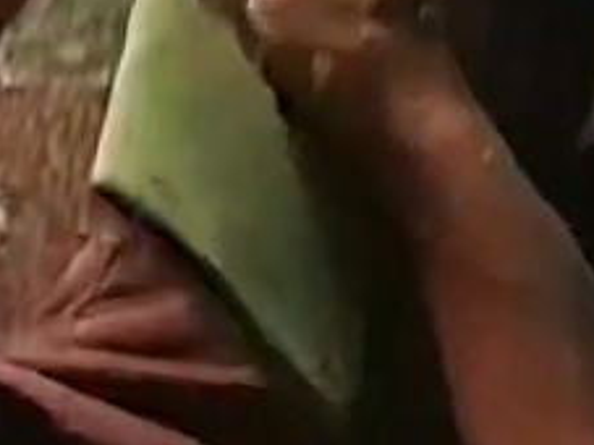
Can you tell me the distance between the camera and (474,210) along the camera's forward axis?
0.514 m

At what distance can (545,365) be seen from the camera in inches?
20.00

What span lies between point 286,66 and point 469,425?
0.425ft

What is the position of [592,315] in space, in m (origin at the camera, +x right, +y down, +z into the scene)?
(0.089, 0.028, 0.510)

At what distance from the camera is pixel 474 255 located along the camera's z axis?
517 millimetres

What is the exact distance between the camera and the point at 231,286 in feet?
1.547

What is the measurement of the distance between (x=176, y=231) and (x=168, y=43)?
0.059 metres

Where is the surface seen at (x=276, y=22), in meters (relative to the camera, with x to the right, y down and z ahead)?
(-0.007, -0.065, 0.519)

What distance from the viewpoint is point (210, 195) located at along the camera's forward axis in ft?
1.573

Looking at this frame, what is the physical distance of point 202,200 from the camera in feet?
1.559

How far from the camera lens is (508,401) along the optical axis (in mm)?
517

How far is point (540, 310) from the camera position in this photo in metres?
0.509

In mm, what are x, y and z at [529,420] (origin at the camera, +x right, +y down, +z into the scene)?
(70, 61, 512)

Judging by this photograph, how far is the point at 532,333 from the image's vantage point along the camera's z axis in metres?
0.510
